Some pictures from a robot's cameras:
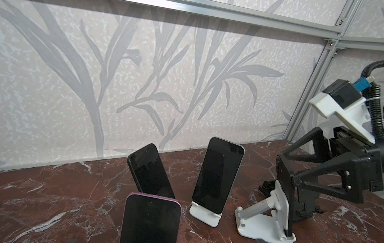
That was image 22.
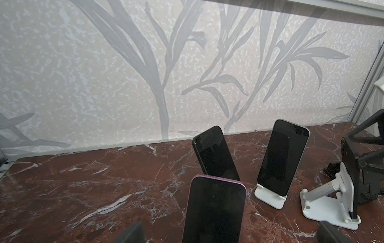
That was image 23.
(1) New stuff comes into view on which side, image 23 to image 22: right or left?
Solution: right
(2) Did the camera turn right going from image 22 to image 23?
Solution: no
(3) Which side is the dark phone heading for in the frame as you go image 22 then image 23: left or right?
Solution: right
